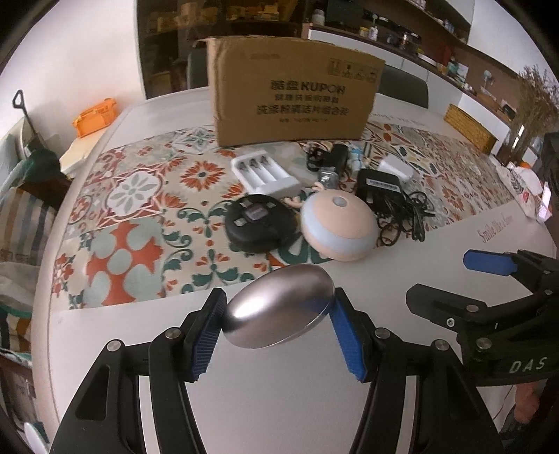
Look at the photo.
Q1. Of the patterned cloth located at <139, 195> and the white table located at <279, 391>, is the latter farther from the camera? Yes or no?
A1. no

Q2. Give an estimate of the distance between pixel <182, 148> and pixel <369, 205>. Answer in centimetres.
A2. 25.7

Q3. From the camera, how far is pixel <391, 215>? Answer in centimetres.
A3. 21.1

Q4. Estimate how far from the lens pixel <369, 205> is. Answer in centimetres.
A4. 20.6

